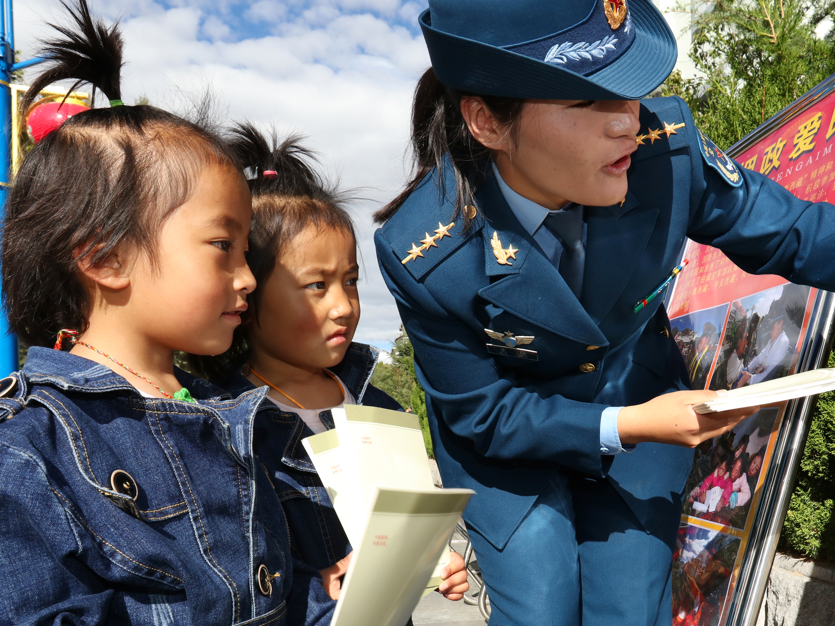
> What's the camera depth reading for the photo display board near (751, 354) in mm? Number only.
1435
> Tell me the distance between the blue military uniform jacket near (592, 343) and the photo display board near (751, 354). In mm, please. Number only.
380
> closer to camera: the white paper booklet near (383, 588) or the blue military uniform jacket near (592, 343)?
white paper booklet
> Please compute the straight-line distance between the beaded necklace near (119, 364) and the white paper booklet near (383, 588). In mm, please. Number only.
368
